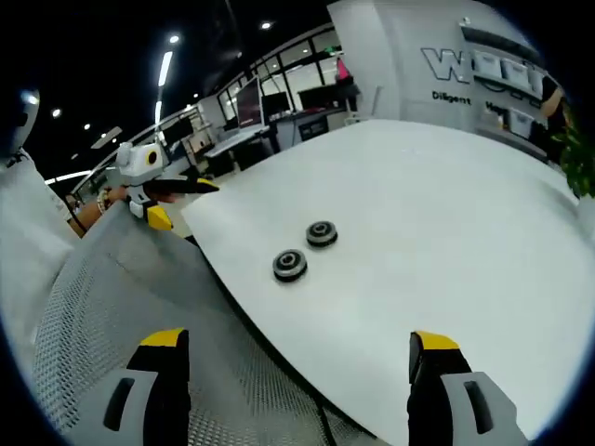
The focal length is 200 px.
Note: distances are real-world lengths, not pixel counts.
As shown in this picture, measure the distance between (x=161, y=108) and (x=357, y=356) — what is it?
18.818 feet

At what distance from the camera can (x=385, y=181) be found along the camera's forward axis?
378 mm

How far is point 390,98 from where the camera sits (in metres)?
1.361

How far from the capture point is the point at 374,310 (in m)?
0.182

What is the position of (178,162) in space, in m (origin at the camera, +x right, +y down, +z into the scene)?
(-2.365, -1.444, 3.080)

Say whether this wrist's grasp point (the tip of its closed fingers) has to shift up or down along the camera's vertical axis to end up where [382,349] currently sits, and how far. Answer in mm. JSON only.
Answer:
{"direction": "down", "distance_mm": 43}

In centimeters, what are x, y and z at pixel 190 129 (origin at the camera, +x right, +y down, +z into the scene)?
(-201.3, -196.0, 279.6)

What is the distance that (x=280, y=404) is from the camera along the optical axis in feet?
0.418

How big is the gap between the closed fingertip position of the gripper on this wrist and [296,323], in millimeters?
75

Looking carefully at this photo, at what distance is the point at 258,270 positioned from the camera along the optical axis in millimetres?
267

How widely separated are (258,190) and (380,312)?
409 mm

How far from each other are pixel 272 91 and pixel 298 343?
482.8 centimetres

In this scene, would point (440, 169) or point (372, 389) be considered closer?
point (372, 389)

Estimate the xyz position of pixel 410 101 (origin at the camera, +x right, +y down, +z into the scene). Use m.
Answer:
(0.704, -0.860, 0.883)

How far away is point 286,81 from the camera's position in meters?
3.171

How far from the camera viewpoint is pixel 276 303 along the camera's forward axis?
8.65 inches

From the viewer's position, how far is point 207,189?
339 millimetres

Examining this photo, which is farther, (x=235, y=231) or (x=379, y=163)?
(x=379, y=163)

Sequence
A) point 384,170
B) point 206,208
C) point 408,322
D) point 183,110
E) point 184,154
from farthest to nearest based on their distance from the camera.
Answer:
1. point 183,110
2. point 184,154
3. point 206,208
4. point 384,170
5. point 408,322

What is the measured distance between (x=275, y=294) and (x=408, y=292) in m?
0.155

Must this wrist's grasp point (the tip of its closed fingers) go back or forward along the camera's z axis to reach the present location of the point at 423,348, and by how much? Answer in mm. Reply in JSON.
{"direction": "back", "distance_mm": 55}

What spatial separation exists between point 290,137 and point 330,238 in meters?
2.170

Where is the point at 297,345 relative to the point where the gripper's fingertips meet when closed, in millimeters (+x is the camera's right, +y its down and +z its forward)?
(-6, 46, 48)

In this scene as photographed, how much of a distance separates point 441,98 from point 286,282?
2.685 metres

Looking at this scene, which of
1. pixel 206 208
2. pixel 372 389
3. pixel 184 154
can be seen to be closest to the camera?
pixel 372 389

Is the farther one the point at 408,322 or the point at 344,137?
the point at 344,137

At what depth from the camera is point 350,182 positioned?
0.405 metres
